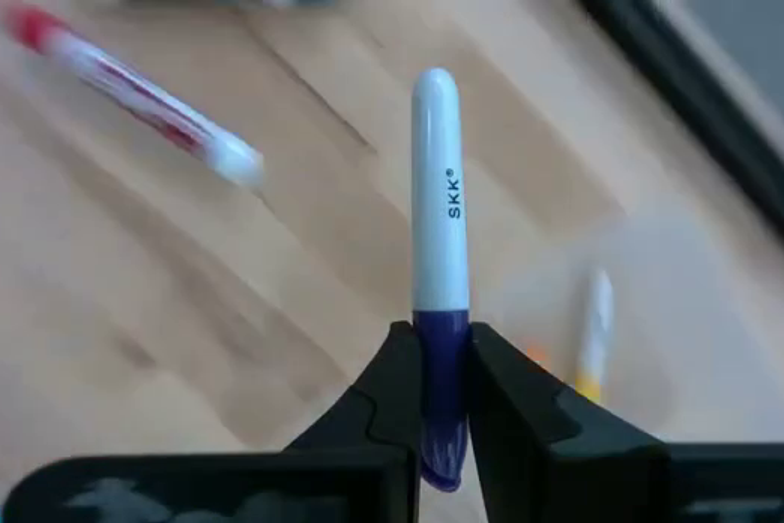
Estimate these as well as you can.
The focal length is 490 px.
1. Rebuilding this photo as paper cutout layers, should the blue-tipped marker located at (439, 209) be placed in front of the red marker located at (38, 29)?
yes
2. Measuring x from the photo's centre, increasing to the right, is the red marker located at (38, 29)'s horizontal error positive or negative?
negative
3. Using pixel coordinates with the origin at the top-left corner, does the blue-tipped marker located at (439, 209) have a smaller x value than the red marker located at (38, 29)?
no
